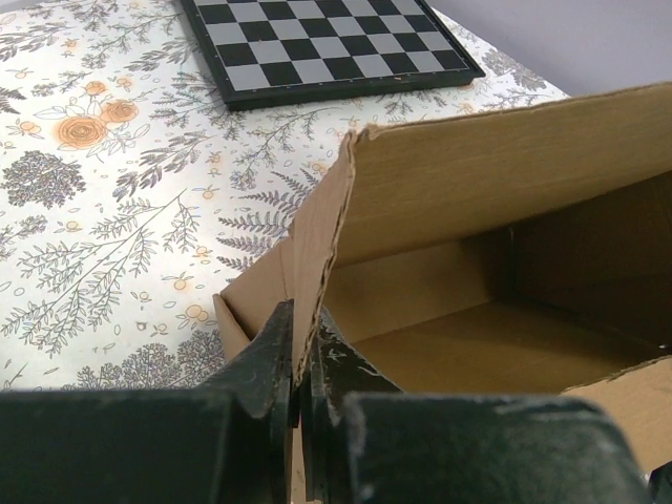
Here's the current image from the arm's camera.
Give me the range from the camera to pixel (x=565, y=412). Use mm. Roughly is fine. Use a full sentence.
Pixel (x=565, y=412) is at a depth of 34 mm.

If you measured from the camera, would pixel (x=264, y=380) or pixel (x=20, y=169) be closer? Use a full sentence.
Pixel (x=264, y=380) and pixel (x=20, y=169) differ in depth, and the closer of them is pixel (x=264, y=380).

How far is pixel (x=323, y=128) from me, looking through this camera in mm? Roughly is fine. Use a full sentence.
Seen from the camera, pixel (x=323, y=128) lies at a depth of 456 mm.

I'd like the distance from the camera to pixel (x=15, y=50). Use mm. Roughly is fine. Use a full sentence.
The picture puts pixel (x=15, y=50) at a depth of 412 mm.

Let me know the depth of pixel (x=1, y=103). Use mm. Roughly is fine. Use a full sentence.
The distance from the camera to pixel (x=1, y=103) comes out to 376 mm.

